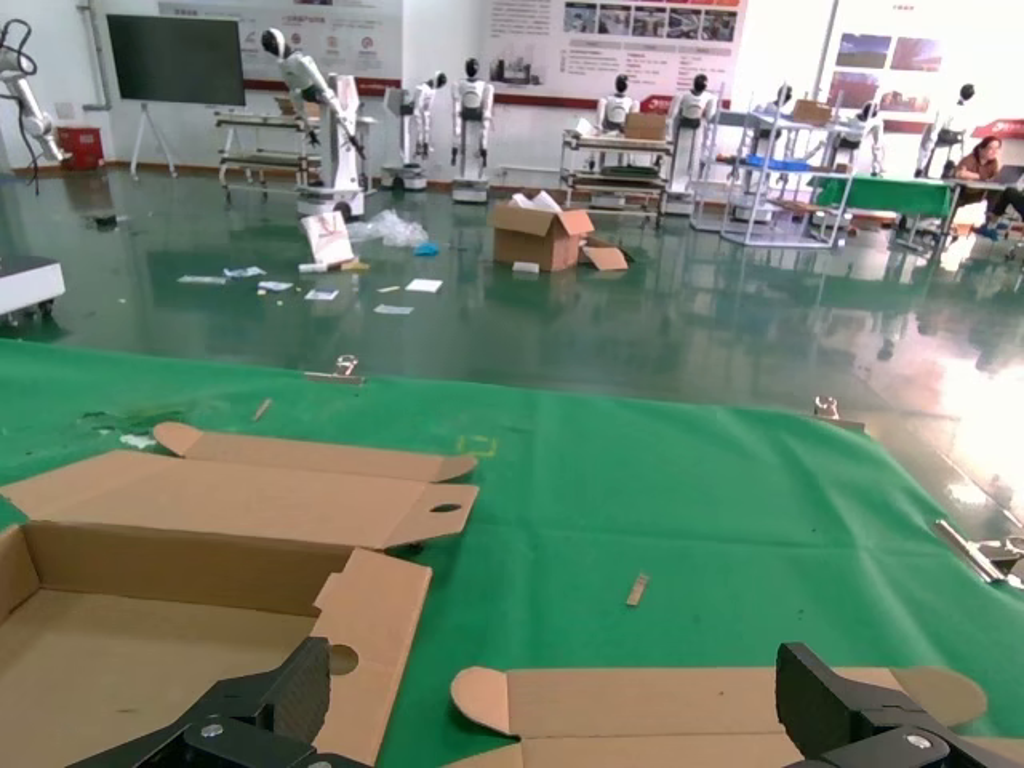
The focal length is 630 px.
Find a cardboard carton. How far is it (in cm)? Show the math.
Pixel: (541, 239)
Edge pixels: (495, 234), (579, 243)
Apparent span = sqrt((579 - 495)^2 + (243 - 234)^2) = 84 px
Actual span ≈ 58.4 cm
Distance = focal length * actual span / apparent span = 630 * 58.4 / 84 = 438.0 cm
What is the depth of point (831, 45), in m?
5.216
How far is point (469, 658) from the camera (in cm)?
38.5
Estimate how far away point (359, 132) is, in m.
5.773
